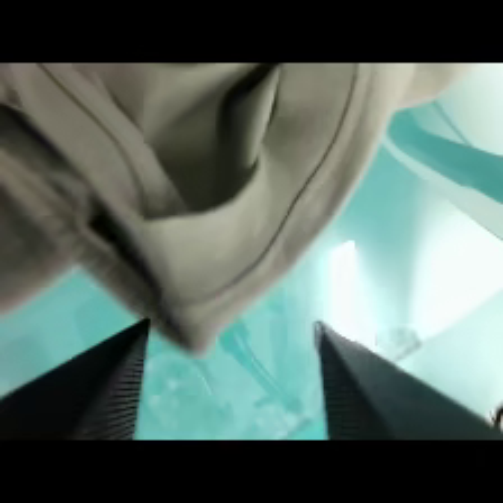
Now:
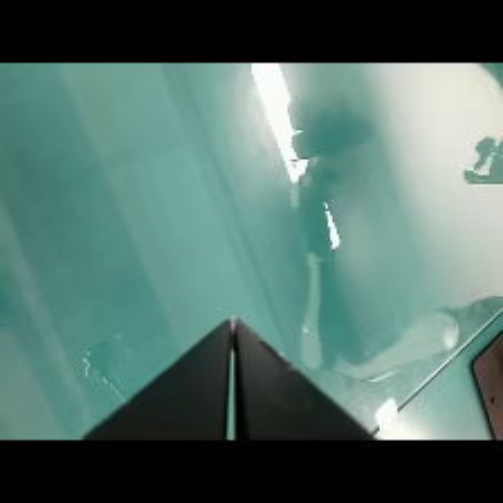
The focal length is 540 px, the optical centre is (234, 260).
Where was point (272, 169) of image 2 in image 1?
out of view
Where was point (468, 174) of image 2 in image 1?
out of view
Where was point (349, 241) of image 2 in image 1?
out of view
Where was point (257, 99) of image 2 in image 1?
out of view
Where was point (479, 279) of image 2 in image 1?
out of view
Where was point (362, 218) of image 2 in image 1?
out of view
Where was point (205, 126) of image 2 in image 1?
out of view
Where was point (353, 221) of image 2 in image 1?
out of view
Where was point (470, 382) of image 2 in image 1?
out of view
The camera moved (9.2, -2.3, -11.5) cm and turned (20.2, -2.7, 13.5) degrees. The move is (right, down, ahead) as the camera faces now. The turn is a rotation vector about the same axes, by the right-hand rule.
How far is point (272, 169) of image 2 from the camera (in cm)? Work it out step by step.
Same point in image 1: out of view, so can't triangulate
Depth by eye ≈ 45.5 cm
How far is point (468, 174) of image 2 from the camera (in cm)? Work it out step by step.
Same point in image 1: out of view, so can't triangulate
Depth by eye ≈ 60.3 cm
